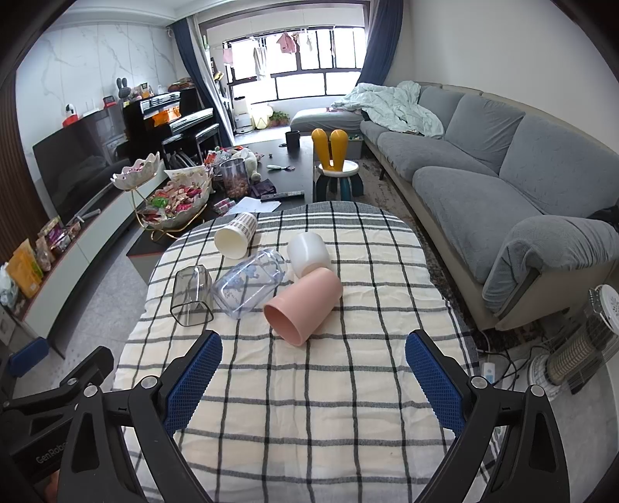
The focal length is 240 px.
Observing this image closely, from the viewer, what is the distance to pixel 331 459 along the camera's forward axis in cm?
20.8

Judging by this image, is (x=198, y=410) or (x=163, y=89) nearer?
(x=198, y=410)

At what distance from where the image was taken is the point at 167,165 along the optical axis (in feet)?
6.24

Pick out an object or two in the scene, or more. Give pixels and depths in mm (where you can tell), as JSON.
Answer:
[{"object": "clear printed cup", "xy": [250, 288]}, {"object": "grey sofa", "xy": [484, 155], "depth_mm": 1102}, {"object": "white cup", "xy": [310, 252], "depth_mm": 384}, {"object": "smoky square cup", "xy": [192, 296], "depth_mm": 380}, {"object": "cream cup", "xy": [234, 236], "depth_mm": 436}, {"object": "pink cup", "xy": [304, 306], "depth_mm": 301}]

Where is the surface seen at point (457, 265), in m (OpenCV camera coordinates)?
(0.532, -0.003, 0.770)

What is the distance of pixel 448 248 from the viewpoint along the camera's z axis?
82.5 centimetres

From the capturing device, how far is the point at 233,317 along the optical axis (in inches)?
13.86

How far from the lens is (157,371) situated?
293mm

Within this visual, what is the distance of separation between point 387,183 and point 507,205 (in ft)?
3.70

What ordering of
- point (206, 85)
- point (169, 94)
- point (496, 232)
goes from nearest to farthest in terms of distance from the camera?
point (496, 232) → point (169, 94) → point (206, 85)

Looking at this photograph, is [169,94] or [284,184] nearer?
[284,184]

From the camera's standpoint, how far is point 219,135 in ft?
8.97

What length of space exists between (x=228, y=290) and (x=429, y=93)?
2.52 m

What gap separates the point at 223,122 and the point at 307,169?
253.6 centimetres

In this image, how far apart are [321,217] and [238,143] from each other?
3.45 m

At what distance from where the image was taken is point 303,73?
3.43 metres

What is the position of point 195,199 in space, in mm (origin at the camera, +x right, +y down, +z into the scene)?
(-395, -226, 709)

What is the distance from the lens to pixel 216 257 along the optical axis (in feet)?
1.57
